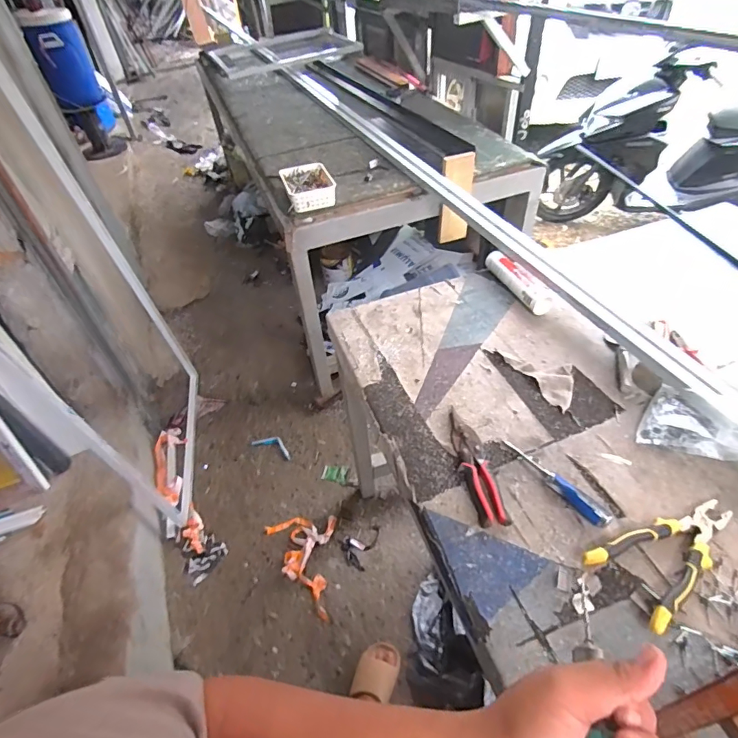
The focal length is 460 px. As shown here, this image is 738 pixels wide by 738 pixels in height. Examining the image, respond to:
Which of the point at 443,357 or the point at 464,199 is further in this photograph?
the point at 464,199

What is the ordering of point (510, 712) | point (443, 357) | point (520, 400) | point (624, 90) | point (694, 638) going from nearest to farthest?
point (510, 712)
point (694, 638)
point (520, 400)
point (443, 357)
point (624, 90)

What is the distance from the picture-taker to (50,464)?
1415 millimetres

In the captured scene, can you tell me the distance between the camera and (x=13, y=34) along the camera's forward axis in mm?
1480

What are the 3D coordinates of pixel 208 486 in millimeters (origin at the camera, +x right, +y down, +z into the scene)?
(-593, 433, 1688)

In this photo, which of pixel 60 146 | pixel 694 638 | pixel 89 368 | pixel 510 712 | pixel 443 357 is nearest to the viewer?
pixel 510 712

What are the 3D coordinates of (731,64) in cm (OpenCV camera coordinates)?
(163.3, -137.3, 205.6)

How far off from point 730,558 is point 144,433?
1.73m

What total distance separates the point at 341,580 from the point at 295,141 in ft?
5.26

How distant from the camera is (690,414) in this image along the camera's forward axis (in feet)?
2.55

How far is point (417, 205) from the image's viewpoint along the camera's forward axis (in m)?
1.46

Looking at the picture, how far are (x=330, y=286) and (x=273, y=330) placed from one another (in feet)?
1.23

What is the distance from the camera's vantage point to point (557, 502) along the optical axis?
718 mm

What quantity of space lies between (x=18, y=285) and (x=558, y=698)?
161.1 centimetres

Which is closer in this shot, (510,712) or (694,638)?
(510,712)

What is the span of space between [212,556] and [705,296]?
1.56m

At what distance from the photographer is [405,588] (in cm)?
139.4

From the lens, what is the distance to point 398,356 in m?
0.97

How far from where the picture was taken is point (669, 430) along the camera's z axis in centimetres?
76.8

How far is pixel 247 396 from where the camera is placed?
1.94 m

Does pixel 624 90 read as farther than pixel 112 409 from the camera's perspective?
Yes

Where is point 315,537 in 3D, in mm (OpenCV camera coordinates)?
(-178, 555, 1508)

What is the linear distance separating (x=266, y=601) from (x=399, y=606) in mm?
403
